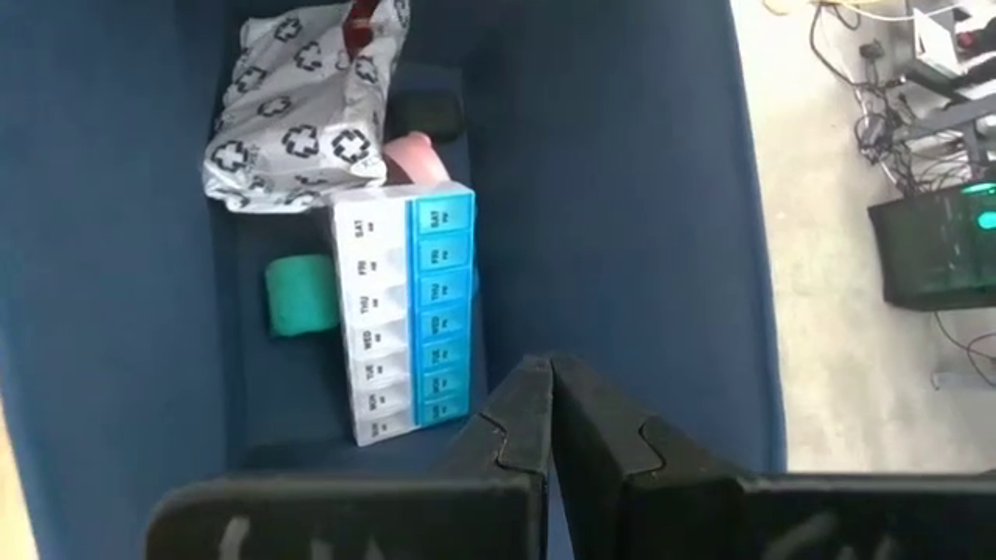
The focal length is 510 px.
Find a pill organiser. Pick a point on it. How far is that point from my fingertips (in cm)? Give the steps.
Where the fingertips would meet: at (548, 369), depth ≈ 10.9 cm
Pill organiser: at (408, 311), depth ≈ 33.8 cm
Forward = object depth − fingertip depth = 33.8 − 10.9 = 22.9 cm
Right of the fingertips ≈ -7.2 cm
Down from the fingertips ≈ 0.1 cm
Distance = √(forward² + right² + down²) = √(22.9² + (-7.2)² + 0.1²) = 24.0 cm
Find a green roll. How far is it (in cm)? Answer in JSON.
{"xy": [299, 296], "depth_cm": 34.5}
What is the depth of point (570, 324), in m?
0.36
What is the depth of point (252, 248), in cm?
37.2
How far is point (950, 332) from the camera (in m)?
2.45
